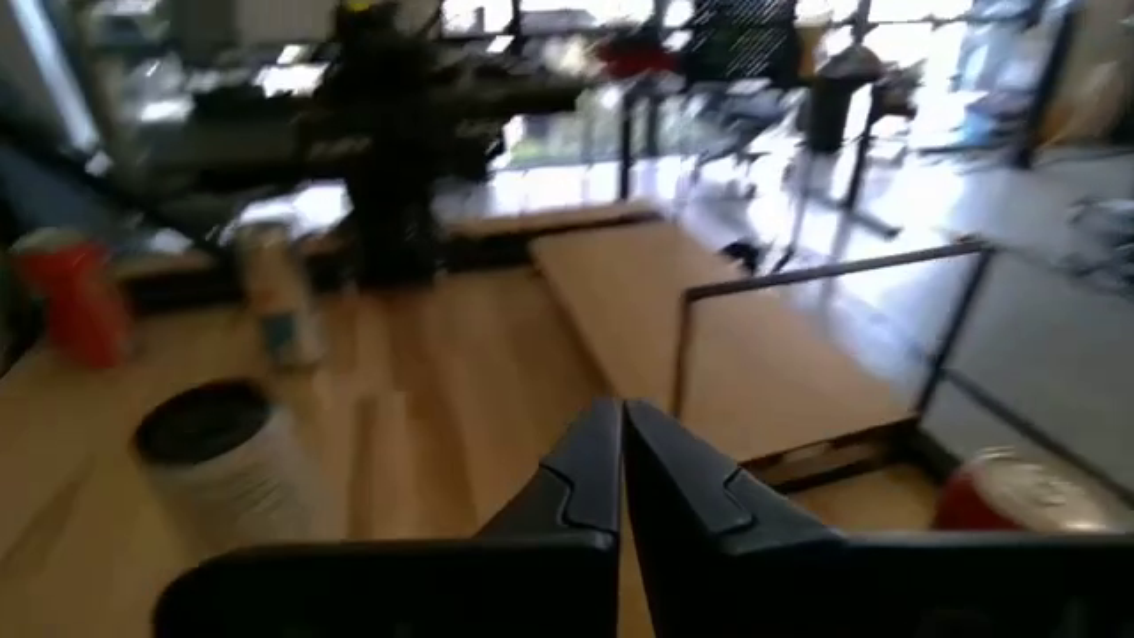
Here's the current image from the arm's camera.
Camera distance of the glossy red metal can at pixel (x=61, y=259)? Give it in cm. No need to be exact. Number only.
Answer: 49
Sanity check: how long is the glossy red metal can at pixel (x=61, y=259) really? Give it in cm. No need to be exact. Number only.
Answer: 13
